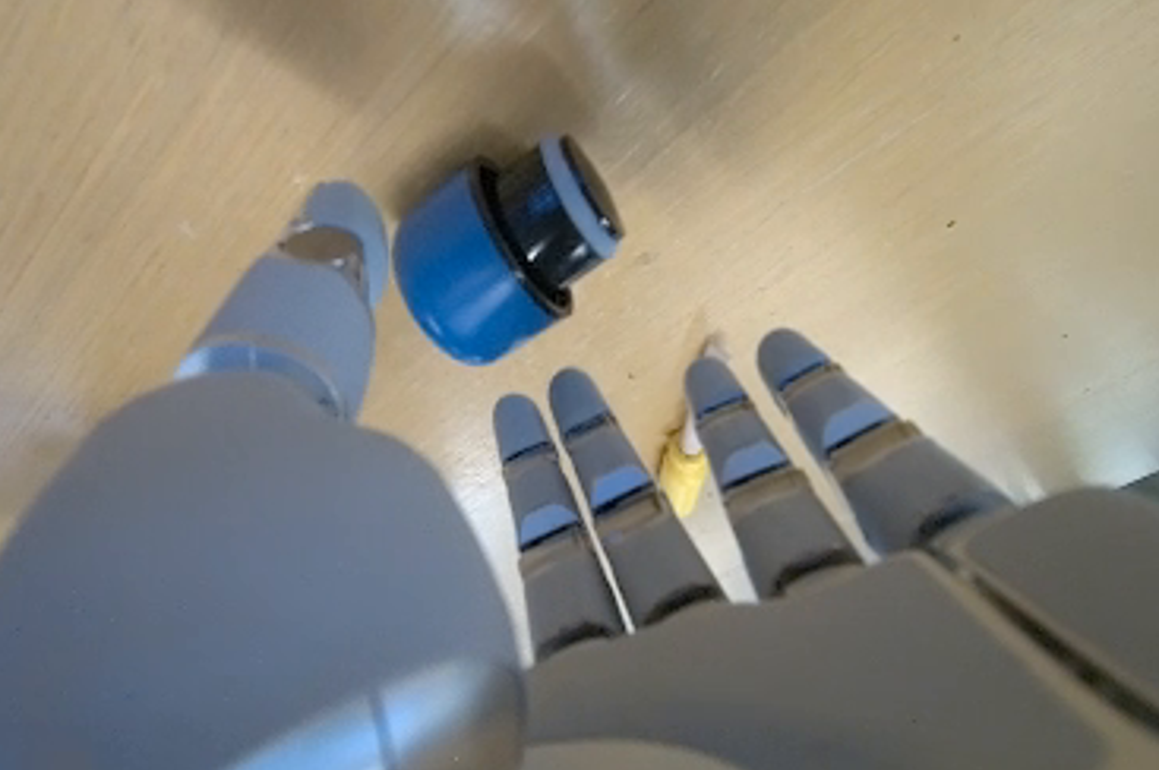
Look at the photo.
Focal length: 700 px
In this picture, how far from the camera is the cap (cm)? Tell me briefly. I'd estimate 16.8 cm.
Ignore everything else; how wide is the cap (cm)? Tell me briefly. About 5.6 cm.
